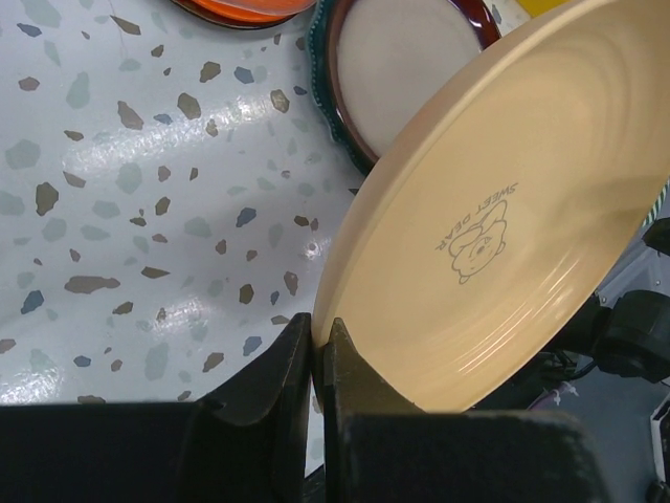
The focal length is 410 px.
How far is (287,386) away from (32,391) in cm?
26.0

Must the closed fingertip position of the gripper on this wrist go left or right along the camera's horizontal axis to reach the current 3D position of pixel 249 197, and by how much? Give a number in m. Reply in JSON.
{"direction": "left", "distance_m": 0.064}

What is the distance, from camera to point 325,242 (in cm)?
35.5

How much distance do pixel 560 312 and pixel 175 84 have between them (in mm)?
291

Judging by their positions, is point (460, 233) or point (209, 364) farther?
point (209, 364)

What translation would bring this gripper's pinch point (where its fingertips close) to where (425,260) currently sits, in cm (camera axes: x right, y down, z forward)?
(4.1, -2.2, 1.3)

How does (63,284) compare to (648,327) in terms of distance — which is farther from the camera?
(648,327)

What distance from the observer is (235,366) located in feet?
1.060

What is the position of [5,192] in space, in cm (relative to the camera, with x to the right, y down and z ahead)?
(-20.1, -3.7, 24.2)

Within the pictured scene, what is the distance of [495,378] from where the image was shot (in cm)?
22.2

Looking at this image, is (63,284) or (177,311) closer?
(63,284)

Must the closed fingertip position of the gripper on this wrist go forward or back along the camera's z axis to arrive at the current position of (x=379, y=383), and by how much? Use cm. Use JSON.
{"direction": "back", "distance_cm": 6.3}

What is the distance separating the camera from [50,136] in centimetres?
25.1

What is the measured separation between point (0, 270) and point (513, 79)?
0.959 feet

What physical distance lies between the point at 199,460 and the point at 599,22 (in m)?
0.150

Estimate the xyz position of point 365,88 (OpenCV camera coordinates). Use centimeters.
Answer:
(1.9, -13.4, 32.7)

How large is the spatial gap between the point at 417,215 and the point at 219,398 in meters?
0.092

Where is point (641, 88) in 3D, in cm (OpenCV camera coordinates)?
(11.6, -6.4, 15.6)

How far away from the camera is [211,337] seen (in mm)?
312

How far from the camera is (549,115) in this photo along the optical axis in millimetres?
152

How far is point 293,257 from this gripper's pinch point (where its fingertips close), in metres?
0.198

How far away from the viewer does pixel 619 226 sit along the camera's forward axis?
0.700 ft

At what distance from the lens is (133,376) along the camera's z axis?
28.6 centimetres

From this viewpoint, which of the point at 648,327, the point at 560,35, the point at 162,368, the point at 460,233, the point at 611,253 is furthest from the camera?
the point at 648,327

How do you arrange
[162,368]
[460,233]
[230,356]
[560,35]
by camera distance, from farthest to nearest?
[230,356] → [162,368] → [460,233] → [560,35]

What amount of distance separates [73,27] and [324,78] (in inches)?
6.48

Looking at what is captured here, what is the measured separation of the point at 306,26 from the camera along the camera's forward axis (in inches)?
13.03
